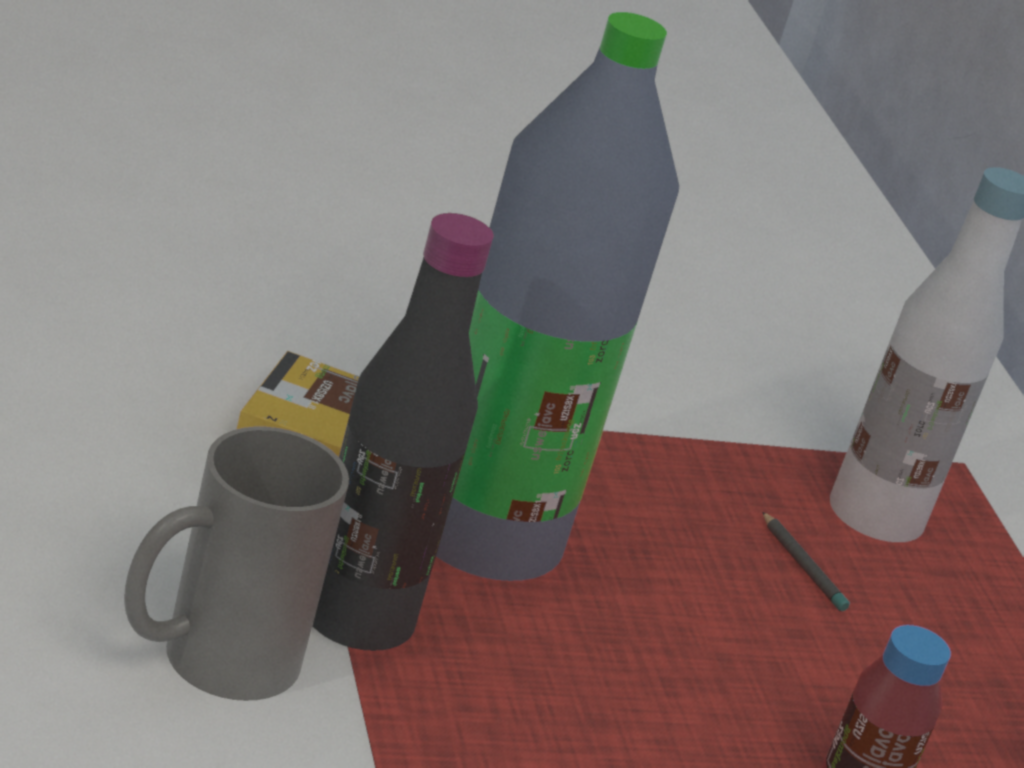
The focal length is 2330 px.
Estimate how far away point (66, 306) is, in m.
1.391
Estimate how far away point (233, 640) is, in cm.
111.0
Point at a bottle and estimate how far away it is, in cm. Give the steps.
Pixel: (932, 374)
Opposite edges: (868, 535), (1013, 171)
Size in the image = √((1013 - 868)² + (535 - 171)²) = 392 px
True size ≈ 23.6 cm
Depth = focal length · true size / size in the image = 2330 · 23.6 / 392 = 140.3 cm
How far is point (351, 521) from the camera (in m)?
1.149
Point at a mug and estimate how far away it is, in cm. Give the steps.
Pixel: (246, 563)
Opposite edges: (197, 688), (263, 427)
Size in the image = √((263 - 197)² + (688 - 427)²) = 269 px
True size ≈ 13.0 cm
Depth = focal length · true size / size in the image = 2330 · 13.0 / 269 = 112.6 cm
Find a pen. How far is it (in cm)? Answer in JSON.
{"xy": [807, 563], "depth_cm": 133.9}
